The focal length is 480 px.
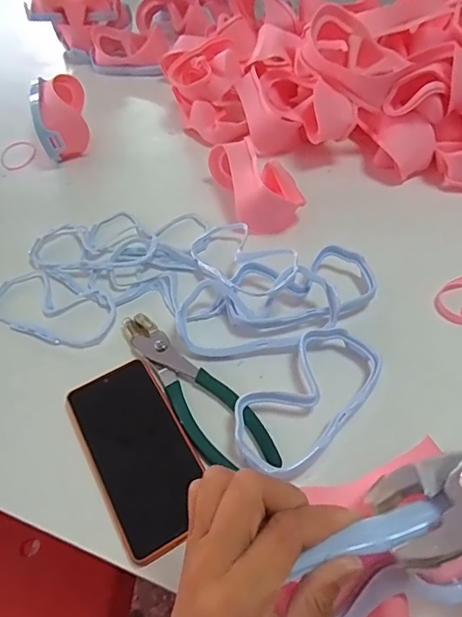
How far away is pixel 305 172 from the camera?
2.110ft

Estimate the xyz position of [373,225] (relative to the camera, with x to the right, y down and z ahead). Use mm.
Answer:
(165, -96, 558)

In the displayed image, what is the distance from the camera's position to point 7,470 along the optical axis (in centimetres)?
41.9

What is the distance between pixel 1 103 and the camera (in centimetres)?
82.8

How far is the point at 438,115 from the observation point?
0.58 meters

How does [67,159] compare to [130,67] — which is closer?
[67,159]

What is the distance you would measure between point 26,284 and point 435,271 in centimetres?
44.8

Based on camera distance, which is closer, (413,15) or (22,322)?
(22,322)

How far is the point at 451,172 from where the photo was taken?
23.21 inches

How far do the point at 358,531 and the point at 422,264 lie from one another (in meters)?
0.37

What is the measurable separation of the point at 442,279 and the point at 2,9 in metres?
1.14

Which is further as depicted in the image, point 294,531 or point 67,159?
point 67,159

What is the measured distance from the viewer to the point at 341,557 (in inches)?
8.55

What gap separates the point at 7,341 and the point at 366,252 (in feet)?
1.29

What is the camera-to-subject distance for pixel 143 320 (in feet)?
1.60

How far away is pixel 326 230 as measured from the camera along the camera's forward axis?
1.841 feet

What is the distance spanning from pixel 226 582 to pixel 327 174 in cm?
54.4

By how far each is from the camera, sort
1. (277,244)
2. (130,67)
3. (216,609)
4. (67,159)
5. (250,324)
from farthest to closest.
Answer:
(130,67)
(67,159)
(277,244)
(250,324)
(216,609)

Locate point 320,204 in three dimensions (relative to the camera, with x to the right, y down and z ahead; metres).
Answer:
(0.110, -0.128, 0.594)

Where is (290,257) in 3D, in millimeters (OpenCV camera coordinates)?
(60, -51, 486)

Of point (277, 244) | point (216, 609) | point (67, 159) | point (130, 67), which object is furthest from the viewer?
point (130, 67)

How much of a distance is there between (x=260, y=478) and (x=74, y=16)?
2.925 ft

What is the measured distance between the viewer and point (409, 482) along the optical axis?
0.768 feet
